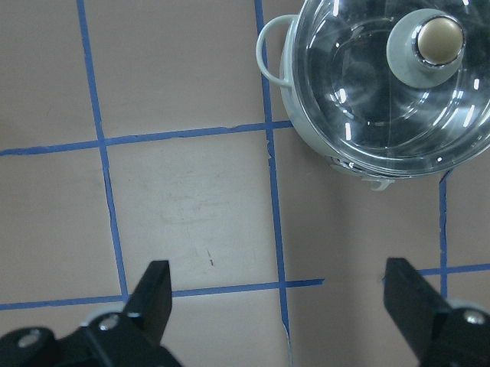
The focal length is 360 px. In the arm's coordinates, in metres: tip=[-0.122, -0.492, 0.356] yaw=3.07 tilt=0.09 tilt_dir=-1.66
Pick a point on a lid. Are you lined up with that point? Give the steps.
Lid: pixel (371, 80)
Going straight down, the gripper lands at: (264, 179)
Error right in the picture: about 0.135 m
Error up in the picture: about 0.129 m
Picture right, in the arm's axes = (cos(yaw), sin(yaw)) = (cos(3.07), sin(3.07)) = (-0.997, 0.072)
Picture up, in the arm's axes = (-sin(yaw), cos(yaw)) = (-0.072, -0.997)
Move = error right * picture right + error up * picture up = 0.135 * (-0.997, 0.072) + 0.129 * (-0.072, -0.997) = (-0.144, -0.119) m
Target = tip + move = (-0.122, -0.492) + (-0.144, -0.119) = (-0.266, -0.611) m
Distance to move = sqrt((-0.144)^2 + (-0.119)^2) = 0.187 m
Lined up (within 0.02 m)? 0.187 >= 0.02, so no
